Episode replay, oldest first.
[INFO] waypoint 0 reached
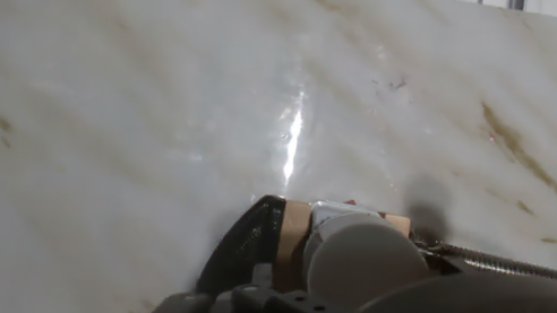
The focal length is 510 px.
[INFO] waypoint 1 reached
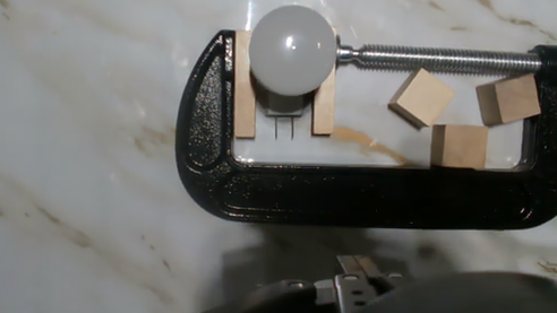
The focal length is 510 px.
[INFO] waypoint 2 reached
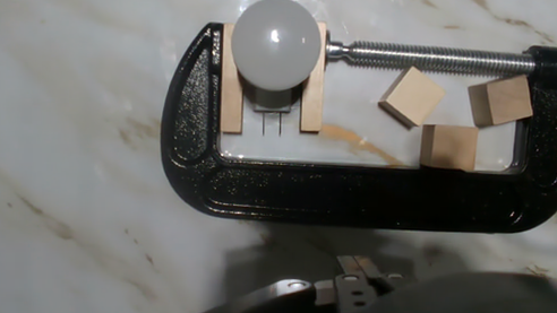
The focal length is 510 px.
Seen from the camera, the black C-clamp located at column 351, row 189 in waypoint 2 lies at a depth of 14.7 in.
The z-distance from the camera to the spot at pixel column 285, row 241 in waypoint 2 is 15.3 in.
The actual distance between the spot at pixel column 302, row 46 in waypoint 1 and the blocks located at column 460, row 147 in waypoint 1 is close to 6.0 in.
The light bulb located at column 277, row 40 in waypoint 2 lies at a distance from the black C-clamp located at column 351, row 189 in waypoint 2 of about 5.7 in.
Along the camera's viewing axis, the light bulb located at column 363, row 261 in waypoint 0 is 7.7 in out.
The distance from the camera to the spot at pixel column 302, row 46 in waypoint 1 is 10.8 in.
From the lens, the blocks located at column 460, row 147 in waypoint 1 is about 14.3 in away.
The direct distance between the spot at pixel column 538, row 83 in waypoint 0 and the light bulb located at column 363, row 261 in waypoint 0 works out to 7.9 in.
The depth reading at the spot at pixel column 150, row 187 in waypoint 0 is 12.1 in.
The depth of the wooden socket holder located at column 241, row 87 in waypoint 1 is 14.2 in.
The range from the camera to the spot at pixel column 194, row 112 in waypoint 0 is 12.3 in.
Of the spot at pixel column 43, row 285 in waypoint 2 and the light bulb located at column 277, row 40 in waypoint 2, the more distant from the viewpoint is the spot at pixel column 43, row 285 in waypoint 2.
